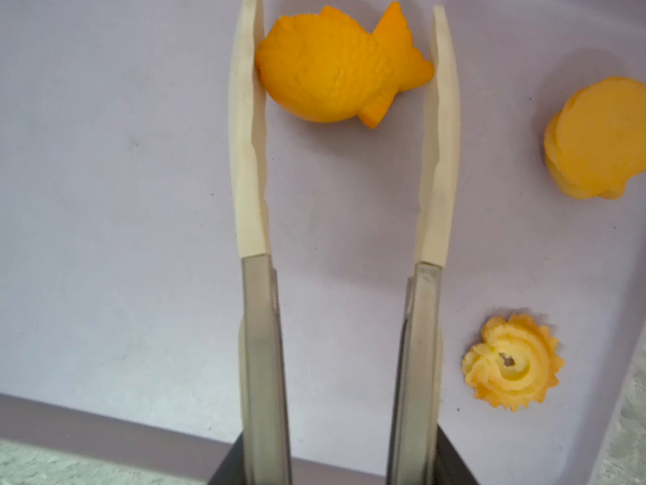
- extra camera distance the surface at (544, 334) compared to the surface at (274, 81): 3.4 cm
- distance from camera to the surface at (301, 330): 14.9 cm
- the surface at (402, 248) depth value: 14.3 cm
